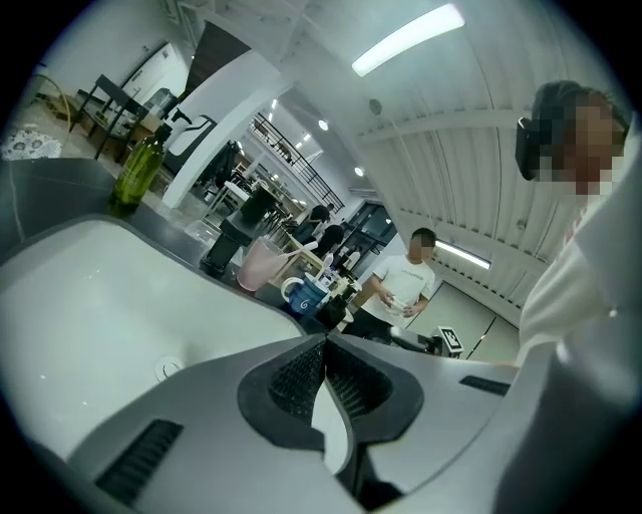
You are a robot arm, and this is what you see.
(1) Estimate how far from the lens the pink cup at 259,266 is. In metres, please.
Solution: 0.27 metres
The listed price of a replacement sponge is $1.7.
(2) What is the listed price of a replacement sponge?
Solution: $1.7
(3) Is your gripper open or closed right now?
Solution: My gripper looks closed or nearly closed, with its jaw tips meeting.
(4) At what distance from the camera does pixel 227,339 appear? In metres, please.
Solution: 0.17 metres
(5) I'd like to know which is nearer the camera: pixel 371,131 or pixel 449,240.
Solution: Pixel 371,131
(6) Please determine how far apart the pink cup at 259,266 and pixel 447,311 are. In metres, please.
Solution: 4.55 metres
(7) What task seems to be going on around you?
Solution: It looks like you are being used at a sink, perhaps to handle or clean the items around it, but the exact task isn't clear.
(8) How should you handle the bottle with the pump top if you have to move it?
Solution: Grip it gently around the body and keep it upright, without pressing the pump.
